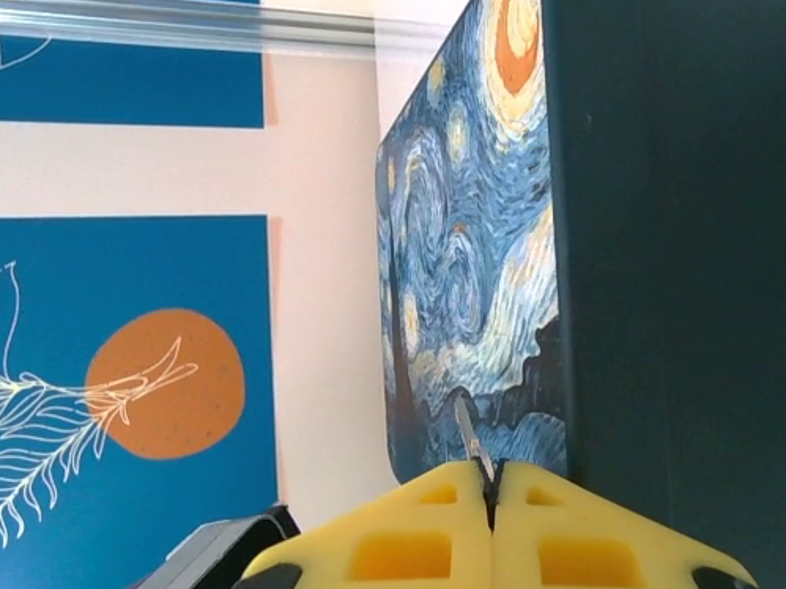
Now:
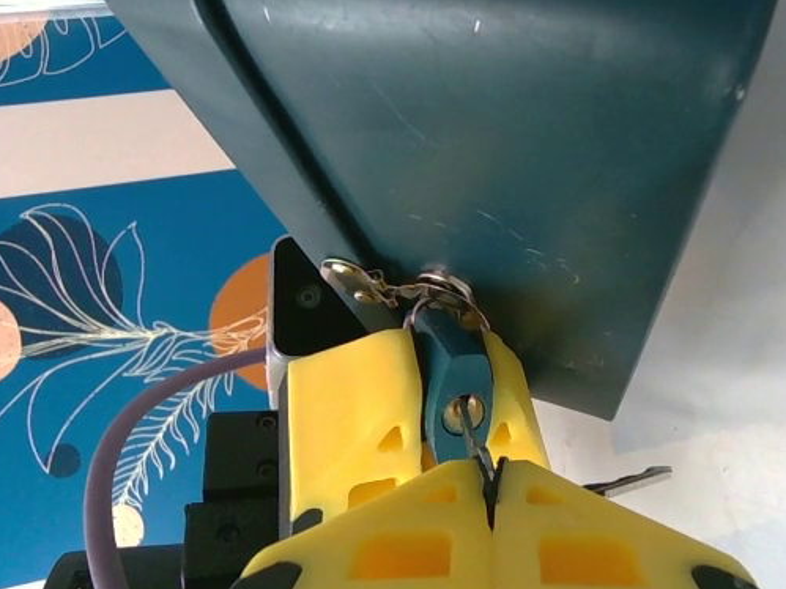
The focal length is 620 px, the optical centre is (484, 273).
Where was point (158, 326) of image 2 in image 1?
[25, 378]
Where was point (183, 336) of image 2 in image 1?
[53, 391]
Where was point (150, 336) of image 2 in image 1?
[17, 388]
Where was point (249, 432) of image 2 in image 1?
out of view
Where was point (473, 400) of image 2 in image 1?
moved
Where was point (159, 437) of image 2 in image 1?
[9, 500]
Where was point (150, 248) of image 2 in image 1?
[28, 292]
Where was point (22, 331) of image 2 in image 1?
out of view
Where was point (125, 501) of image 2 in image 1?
out of view
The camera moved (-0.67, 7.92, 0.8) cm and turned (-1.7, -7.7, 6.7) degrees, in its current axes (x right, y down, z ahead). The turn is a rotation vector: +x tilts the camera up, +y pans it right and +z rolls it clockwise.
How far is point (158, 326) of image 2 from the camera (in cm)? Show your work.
Match in image 1: (25, 378)
Lens distortion: small
Without the rotation = (25, 378) rotated by (1.7, 7.7, -6.7) degrees = (157, 395)
Parallax in y = 395 - 326 = 69 px
Pixels from centre = 395 - 273 = 122 px
Depth = (focal length * move down - pixels from centre * move ahead) / parallax = (620 * 7.92 - 122 * 0.8) / 69 = (4910.4 - 97.6) / 69 = 4812.8 / 69 = 69.8 cm
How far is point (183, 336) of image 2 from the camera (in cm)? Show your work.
Match in image 1: (53, 391)
Lens distortion: small
Without the rotation = (53, 391) rotated by (1.7, 7.7, -6.7) degrees = (182, 405)
Parallax in y = 405 - 336 = 69 px
Pixels from centre = 405 - 273 = 132 px
Depth = (focal length * move down - pixels from centre * move ahead) / parallax = (620 * 7.92 - 132 * 0.8) / 69 = (4910.4 - 105.6) / 69 = 4804.8 / 69 = 69.6 cm
